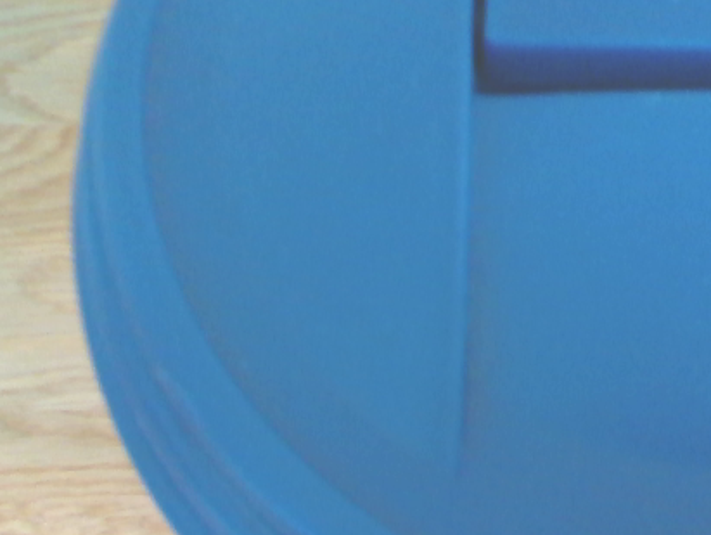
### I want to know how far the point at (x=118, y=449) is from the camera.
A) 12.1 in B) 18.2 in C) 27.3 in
A

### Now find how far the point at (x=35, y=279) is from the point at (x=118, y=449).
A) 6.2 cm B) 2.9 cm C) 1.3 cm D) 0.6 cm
A

